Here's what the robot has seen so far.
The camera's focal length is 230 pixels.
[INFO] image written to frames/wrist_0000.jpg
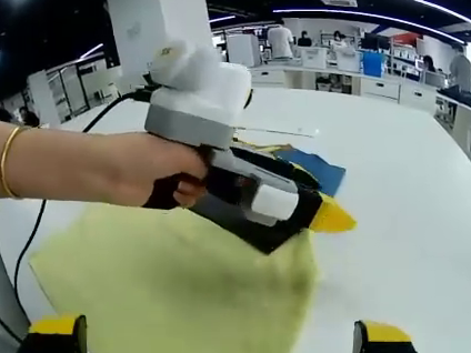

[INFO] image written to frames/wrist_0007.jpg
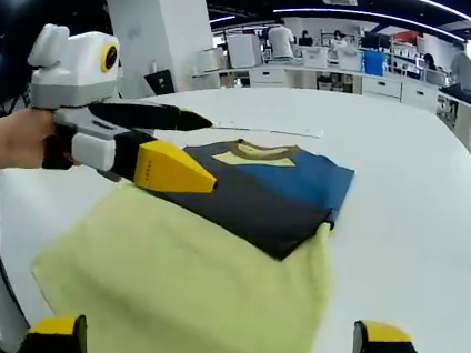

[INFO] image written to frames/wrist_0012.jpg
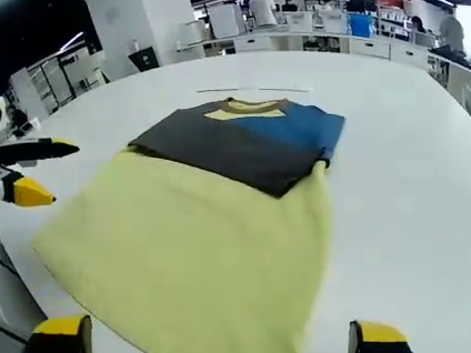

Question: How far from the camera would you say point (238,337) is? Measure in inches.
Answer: approximately 5.2 in

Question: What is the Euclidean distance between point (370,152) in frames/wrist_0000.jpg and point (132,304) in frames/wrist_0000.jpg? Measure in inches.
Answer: approximately 18.8 in

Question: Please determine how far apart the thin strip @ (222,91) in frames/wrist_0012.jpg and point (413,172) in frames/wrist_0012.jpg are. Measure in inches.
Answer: approximately 18.2 in

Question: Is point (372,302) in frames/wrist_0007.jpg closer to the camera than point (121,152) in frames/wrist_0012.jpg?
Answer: yep

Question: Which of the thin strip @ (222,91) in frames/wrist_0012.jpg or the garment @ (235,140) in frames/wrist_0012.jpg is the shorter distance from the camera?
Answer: the garment

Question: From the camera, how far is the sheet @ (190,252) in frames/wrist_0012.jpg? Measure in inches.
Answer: approximately 7.8 in

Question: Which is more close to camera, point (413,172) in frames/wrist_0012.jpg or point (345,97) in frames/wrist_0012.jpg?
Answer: point (413,172) in frames/wrist_0012.jpg

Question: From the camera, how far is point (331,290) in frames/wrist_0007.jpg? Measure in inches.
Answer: approximately 7.1 in

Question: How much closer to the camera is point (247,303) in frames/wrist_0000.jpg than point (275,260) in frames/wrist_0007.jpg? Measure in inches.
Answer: 1.6 in

